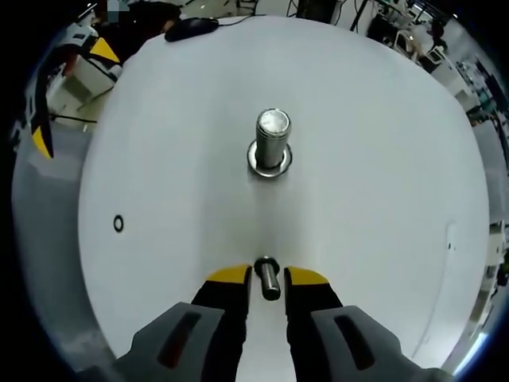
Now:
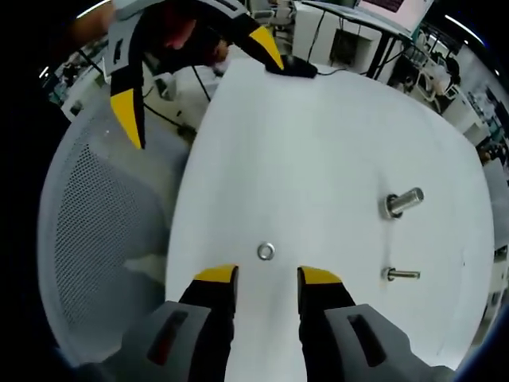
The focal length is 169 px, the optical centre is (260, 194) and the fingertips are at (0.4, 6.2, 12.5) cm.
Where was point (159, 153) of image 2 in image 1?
[68, 150]
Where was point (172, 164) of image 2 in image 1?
[78, 154]
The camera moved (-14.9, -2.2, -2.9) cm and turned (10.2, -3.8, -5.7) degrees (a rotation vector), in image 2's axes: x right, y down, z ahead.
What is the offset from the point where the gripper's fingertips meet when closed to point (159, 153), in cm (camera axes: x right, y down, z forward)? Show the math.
In image 1: (68, 150)
Lens distortion: too large to triangulate
Depth ≈ 18.8 cm
Right of the camera ≈ -13.2 cm
Down from the camera ≈ -5.4 cm
From the fingertips = (right, down, depth) - fingertips = (-13.2, -5.4, 18.8) - (0.4, 6.2, 12.5) = (-13.6, -11.6, 6.3) cm
Between the fingers? no
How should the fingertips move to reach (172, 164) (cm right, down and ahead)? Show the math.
In image 1: (78, 154)
Lens distortion: too large to triangulate
Depth ≈ 20.8 cm
Right of the camera ≈ -12.2 cm
Down from the camera ≈ -4.2 cm
From the fingertips = (right, down, depth) - fingertips = (-12.2, -4.2, 20.8) - (0.4, 6.2, 12.5) = (-12.6, -10.4, 8.3) cm
Between the fingers? no
